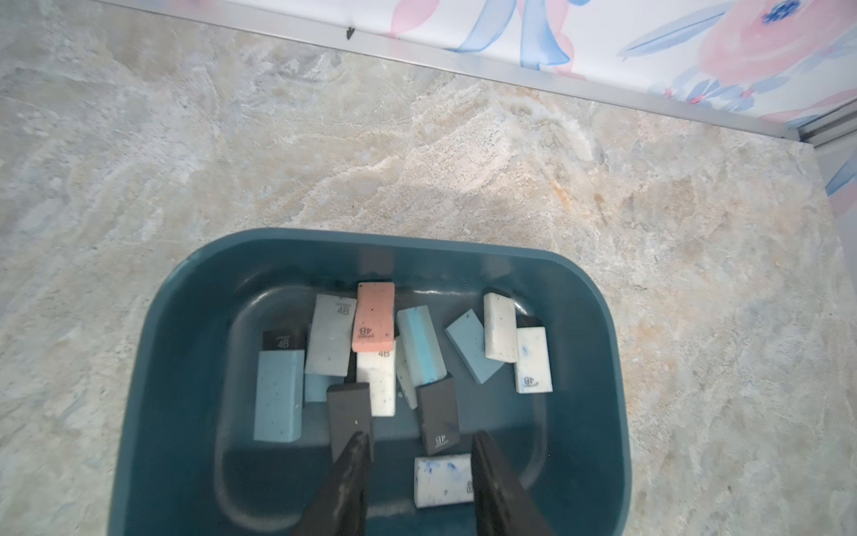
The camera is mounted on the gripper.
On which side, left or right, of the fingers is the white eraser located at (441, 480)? Right
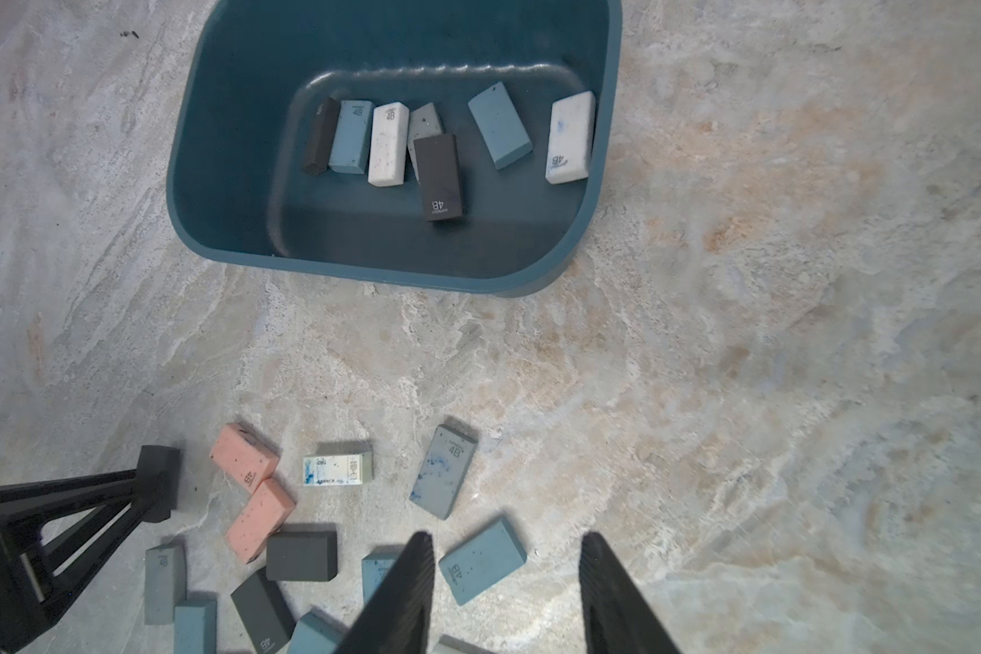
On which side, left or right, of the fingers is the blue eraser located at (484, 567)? Left
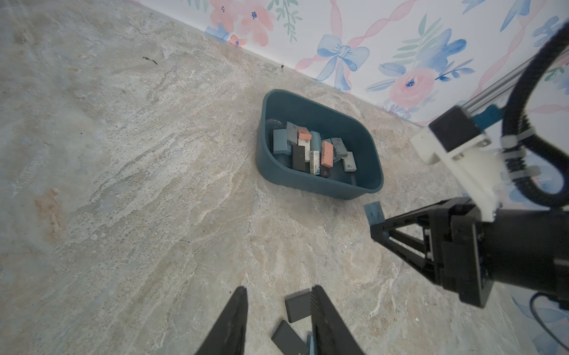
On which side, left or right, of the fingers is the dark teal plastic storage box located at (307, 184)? Right
